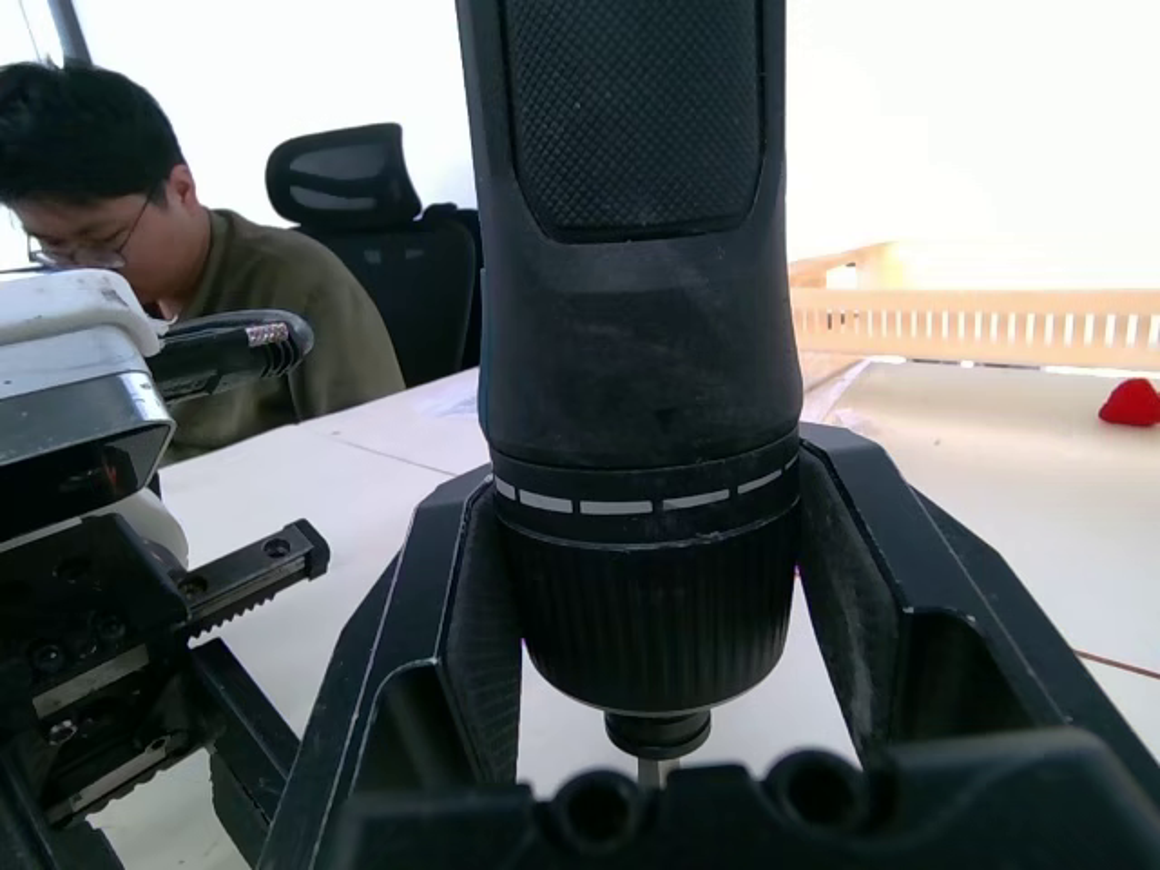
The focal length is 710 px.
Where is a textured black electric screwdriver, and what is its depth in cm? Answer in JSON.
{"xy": [642, 390], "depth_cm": 7.1}
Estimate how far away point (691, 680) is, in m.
0.081
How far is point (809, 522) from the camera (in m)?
0.085
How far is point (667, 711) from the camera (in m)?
0.082
